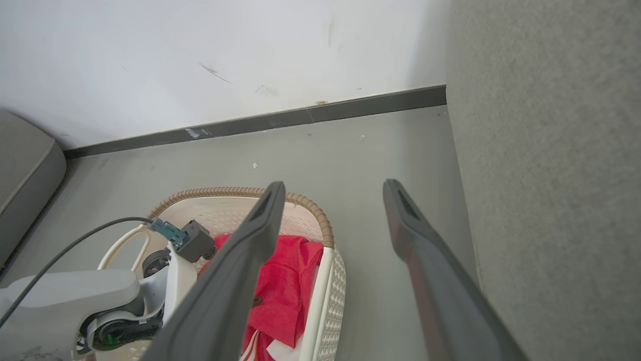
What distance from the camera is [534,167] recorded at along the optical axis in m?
0.114

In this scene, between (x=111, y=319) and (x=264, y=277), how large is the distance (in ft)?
0.617

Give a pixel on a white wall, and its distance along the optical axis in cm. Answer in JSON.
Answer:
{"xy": [225, 59], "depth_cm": 46.9}

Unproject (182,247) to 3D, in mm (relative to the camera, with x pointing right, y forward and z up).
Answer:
(-140, 251, -72)

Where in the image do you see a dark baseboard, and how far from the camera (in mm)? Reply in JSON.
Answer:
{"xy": [300, 118], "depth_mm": 565}

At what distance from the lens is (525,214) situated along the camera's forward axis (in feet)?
0.394

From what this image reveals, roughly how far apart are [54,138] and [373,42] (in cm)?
109.2

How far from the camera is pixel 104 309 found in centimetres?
20.7

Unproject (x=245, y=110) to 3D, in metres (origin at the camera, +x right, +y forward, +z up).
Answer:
(-0.173, 0.578, 0.154)

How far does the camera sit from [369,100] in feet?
1.612

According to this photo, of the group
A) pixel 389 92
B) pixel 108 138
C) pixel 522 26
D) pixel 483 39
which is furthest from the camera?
pixel 108 138

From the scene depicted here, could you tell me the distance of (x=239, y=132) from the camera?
643 mm

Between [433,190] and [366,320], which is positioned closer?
[366,320]

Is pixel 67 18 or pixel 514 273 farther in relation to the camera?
pixel 67 18

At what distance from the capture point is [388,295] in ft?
1.099

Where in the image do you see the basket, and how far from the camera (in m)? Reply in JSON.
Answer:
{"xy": [326, 235], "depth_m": 0.246}

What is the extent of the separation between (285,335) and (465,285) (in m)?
0.308

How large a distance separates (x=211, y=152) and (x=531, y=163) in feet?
2.155

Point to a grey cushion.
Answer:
(25, 165)

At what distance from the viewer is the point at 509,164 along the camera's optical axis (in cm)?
13.6

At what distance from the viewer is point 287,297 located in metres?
0.328
